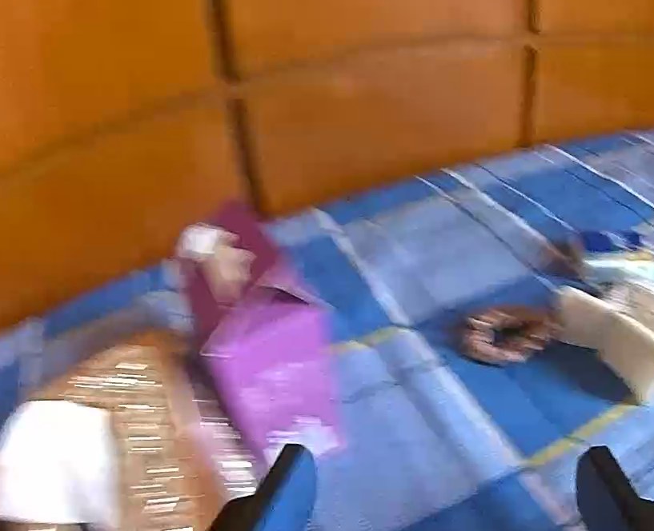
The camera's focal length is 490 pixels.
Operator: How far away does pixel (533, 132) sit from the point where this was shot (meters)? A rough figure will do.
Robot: 0.65 meters
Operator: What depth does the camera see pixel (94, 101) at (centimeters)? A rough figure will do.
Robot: 44 centimeters
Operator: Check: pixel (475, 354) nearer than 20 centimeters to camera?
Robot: Nope
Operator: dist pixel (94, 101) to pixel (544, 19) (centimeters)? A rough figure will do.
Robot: 55 centimeters
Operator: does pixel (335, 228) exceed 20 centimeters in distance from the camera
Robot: Yep
